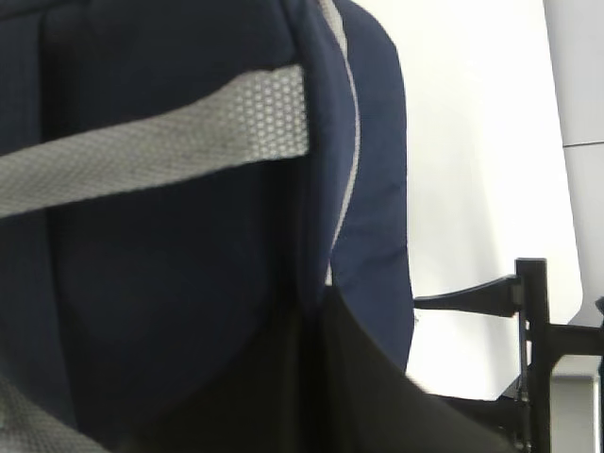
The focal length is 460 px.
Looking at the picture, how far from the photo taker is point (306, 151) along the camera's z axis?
4.04 inches

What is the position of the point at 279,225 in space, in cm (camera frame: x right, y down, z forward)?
(-0.5, 0.4, 11.3)

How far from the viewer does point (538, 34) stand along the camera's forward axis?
27.66 inches

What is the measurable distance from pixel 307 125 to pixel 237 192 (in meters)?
0.026

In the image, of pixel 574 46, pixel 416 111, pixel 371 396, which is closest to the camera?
pixel 371 396

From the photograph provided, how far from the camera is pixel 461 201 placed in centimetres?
55.9

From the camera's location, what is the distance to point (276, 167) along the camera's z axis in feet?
0.362

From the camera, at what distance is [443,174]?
1.760ft

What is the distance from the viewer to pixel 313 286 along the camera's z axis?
0.353 ft

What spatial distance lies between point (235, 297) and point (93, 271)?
37mm

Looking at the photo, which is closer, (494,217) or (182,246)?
(182,246)

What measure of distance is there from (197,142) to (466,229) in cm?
51.3

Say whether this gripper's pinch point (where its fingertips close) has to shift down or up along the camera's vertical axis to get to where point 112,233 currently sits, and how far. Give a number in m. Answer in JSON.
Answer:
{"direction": "up", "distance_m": 0.026}

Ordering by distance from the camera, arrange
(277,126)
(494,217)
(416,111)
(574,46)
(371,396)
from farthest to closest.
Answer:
(574,46) > (494,217) > (416,111) > (277,126) > (371,396)

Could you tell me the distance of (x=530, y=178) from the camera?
0.673 metres

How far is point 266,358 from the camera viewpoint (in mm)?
81

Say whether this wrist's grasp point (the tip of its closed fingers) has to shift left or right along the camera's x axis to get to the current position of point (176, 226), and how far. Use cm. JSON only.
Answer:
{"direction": "left", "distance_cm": 3.4}

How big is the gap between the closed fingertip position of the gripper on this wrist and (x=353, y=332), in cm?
3.1

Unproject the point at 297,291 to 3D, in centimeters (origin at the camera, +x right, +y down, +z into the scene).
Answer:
(-0.1, 1.9, 11.0)

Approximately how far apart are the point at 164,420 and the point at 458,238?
53.1 cm

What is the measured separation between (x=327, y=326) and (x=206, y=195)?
4.4cm

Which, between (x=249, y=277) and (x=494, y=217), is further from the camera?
(x=494, y=217)

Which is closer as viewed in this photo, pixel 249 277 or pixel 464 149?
pixel 249 277

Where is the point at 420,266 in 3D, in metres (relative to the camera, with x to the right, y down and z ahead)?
(0.128, 0.061, 0.505)

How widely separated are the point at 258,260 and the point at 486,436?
68 millimetres

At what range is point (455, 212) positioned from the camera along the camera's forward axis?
21.68 inches

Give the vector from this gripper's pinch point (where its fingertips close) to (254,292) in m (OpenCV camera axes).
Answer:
(-0.014, -0.011, -0.004)
